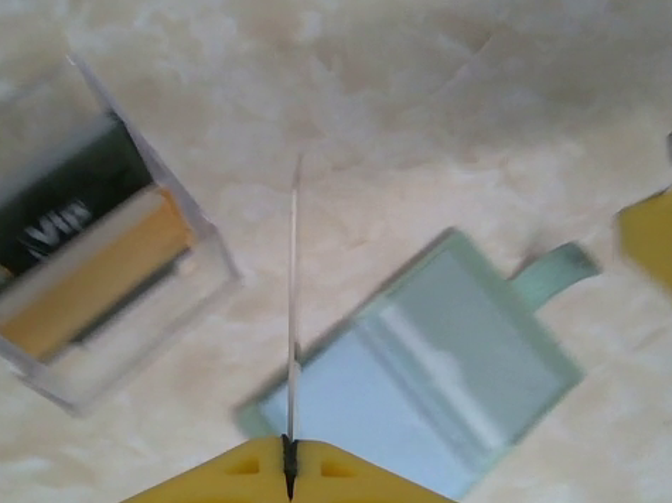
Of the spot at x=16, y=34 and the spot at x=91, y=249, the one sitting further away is the spot at x=16, y=34.
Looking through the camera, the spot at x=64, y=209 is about 22.9cm away.
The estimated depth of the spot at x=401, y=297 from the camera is 30.0cm.
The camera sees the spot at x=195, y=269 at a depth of 28.3cm.
